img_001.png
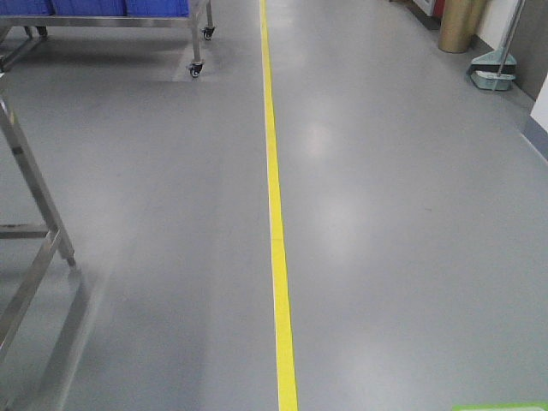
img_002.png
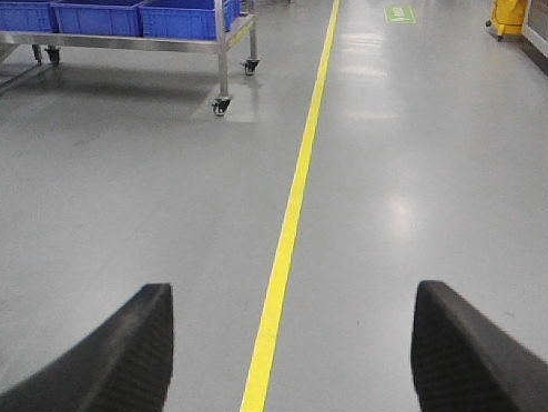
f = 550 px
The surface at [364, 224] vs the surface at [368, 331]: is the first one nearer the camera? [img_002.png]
No.
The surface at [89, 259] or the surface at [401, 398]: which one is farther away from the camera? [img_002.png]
The surface at [89, 259] is the more distant one.
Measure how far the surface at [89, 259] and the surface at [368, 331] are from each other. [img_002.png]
About 0.84 metres apart.
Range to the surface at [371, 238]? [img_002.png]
I'd estimate 2.00 metres.
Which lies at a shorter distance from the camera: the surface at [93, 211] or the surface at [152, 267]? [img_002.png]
Looks like the surface at [152, 267].
